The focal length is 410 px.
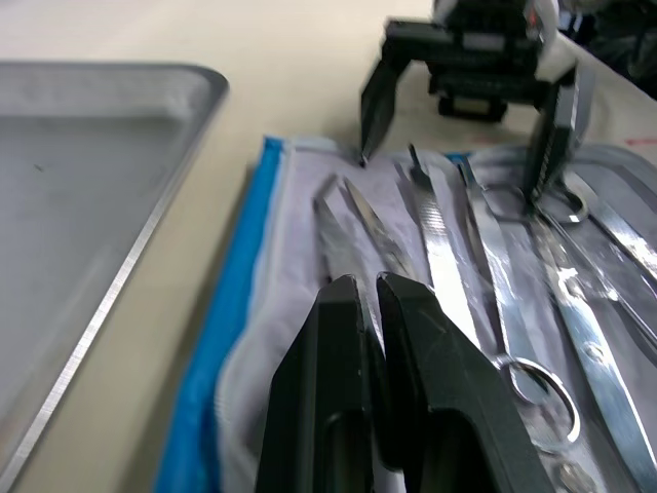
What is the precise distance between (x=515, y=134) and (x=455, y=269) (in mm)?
125

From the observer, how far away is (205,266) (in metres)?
0.152

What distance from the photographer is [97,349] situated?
12.4cm

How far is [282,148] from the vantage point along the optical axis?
198mm

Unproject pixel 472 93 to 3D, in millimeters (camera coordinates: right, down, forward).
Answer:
(78, -84, 219)

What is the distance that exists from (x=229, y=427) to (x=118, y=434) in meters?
0.038

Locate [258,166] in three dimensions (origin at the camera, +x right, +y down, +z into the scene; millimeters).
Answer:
(-33, -37, 186)

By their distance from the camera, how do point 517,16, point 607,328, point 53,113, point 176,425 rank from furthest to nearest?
point 53,113 > point 517,16 > point 607,328 > point 176,425

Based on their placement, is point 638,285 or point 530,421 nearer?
point 530,421

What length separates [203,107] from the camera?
0.784 feet

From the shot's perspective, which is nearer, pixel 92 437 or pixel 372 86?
pixel 92 437

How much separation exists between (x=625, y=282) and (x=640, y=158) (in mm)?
94

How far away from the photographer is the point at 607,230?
0.160m

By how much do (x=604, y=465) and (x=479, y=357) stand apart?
6.5cm

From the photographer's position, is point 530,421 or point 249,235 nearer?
point 530,421

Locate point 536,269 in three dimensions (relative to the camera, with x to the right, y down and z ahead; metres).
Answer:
(0.074, 0.008, 0.144)

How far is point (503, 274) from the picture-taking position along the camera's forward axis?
0.461ft

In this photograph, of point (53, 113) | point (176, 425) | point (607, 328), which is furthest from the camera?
point (53, 113)

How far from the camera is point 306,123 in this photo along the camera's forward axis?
0.237 meters

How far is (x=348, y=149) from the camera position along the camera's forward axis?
0.200m

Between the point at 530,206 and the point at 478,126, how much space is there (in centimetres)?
8.3

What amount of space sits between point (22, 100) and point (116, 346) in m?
0.228

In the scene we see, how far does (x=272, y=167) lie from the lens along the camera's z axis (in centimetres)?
18.6
